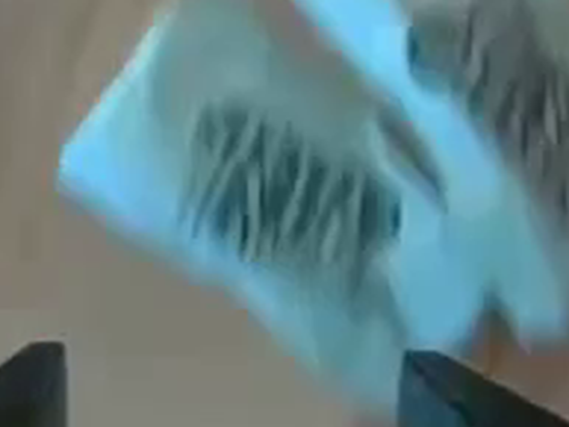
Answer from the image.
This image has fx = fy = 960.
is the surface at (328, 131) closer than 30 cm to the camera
yes
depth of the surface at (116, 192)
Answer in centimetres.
The distance from the camera to the surface at (116, 192) is 13.1 cm.
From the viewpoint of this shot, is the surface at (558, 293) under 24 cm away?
yes
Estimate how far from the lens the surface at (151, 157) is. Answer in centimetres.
The z-distance from the camera to the surface at (151, 157) is 13.1 cm.
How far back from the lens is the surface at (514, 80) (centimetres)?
Looking through the camera, the surface at (514, 80) is about 12.9 cm away.
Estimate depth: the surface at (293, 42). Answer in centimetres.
The camera depth at the surface at (293, 42) is 13.3 cm.
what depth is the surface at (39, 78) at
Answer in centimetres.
Along the camera's viewing axis, the surface at (39, 78) is 13.0 cm out.
